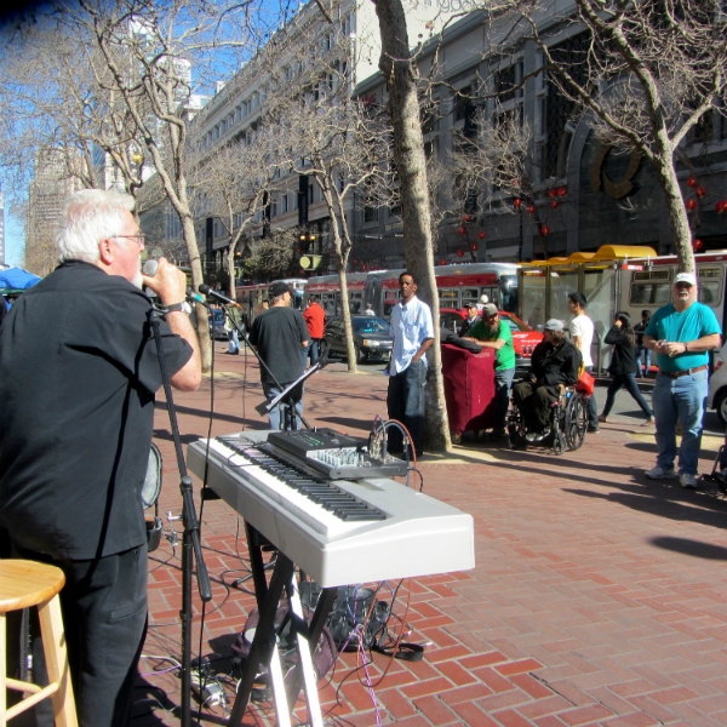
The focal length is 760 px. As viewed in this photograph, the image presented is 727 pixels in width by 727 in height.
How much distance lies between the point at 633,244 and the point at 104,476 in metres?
29.0

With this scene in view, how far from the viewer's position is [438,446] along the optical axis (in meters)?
8.77

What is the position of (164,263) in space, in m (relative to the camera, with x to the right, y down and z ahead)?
(-0.69, -0.35, 2.65)

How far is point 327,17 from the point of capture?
934cm

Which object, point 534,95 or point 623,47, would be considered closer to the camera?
point 623,47

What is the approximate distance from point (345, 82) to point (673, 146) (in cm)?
1056

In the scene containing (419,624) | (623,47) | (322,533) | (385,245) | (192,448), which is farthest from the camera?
(385,245)

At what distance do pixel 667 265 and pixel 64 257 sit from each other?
18.4 m

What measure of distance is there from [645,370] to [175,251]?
3919cm

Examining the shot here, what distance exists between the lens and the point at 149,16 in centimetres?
1298

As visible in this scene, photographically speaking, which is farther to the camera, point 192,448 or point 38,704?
point 192,448

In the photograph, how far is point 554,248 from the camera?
1309 inches

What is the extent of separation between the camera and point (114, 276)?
2.27 meters

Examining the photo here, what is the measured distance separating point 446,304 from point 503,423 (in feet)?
58.4

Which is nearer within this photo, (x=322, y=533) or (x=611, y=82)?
(x=322, y=533)

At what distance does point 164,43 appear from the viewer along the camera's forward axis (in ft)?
45.8

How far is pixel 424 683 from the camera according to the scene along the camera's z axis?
337cm

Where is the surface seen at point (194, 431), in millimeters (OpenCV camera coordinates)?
(-2162, 876, 9758)

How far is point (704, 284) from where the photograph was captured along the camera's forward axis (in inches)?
697

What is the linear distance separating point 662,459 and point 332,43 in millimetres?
16756

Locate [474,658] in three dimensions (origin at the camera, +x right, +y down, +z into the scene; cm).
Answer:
(52, 139, 360)

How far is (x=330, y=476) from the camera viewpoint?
242 cm

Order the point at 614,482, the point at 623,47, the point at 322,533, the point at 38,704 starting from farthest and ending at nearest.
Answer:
the point at 623,47, the point at 614,482, the point at 38,704, the point at 322,533
